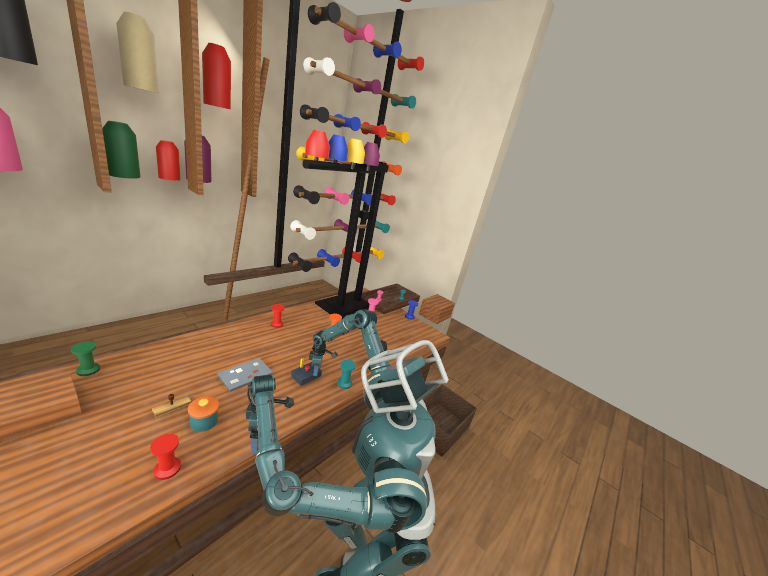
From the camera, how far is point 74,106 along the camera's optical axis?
2.252m

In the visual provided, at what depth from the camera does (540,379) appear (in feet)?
11.589

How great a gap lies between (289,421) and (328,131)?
3507 millimetres

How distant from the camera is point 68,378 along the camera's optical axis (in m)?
1.272

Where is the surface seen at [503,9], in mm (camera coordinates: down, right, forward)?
(-2268, 973, 2556)

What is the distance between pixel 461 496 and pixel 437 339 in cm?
104.6

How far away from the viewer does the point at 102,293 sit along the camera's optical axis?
2.831 m

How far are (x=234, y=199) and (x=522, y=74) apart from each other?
2.941 meters

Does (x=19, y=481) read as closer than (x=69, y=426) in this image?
Yes

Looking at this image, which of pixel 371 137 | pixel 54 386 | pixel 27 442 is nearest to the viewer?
pixel 27 442

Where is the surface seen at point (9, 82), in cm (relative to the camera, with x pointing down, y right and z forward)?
(-131.5, -239.7, 200.9)

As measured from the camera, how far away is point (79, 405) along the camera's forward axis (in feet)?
3.975

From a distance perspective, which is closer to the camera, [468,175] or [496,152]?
[496,152]

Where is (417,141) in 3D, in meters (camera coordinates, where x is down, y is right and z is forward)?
(-1.539, 0.352, 3.296)

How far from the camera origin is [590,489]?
2.354 m

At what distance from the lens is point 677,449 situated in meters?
2.940

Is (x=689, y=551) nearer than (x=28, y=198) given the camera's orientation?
Yes

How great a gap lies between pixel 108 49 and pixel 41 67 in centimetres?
42.4

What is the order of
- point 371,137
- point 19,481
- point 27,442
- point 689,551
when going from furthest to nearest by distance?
point 371,137
point 689,551
point 27,442
point 19,481

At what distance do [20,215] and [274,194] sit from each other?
2.017m

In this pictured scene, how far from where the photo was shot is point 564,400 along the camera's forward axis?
3.272m

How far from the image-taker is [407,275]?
3.711 meters

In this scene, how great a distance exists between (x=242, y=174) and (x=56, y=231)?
4.787 feet
